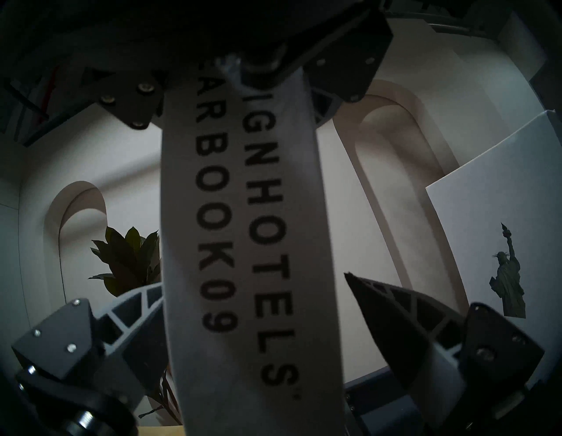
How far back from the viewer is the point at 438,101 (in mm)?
1511

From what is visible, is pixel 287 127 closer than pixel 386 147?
Yes

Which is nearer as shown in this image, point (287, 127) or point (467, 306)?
point (287, 127)

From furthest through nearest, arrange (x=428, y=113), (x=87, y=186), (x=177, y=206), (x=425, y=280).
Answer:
(x=87, y=186), (x=428, y=113), (x=425, y=280), (x=177, y=206)

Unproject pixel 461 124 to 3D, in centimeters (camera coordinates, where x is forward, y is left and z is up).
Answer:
(145.5, -147.4, 75.2)

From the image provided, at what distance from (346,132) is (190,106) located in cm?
184.5

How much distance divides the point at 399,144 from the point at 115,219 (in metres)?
2.245

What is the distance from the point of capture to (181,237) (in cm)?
6.1

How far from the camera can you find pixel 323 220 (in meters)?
0.061

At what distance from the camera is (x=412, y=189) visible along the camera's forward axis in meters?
1.552

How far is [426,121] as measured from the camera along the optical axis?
1.551 m

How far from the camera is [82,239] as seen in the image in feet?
5.239

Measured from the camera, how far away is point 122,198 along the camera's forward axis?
1.447 m

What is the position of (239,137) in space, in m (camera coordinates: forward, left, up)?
(0.064, 0.012, 0.024)

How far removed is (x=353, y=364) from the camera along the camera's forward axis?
114.5cm

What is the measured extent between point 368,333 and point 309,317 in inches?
54.78

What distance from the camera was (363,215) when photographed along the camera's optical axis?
1.336 metres

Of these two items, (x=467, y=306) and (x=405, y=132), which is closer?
(x=467, y=306)

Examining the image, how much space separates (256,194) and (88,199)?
2.329 m

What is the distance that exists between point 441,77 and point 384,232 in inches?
60.53

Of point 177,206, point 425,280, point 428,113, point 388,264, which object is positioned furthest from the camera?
point 428,113

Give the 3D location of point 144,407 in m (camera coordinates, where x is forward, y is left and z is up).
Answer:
(1.273, 1.019, -1.442)

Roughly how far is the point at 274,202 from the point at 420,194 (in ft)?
6.046
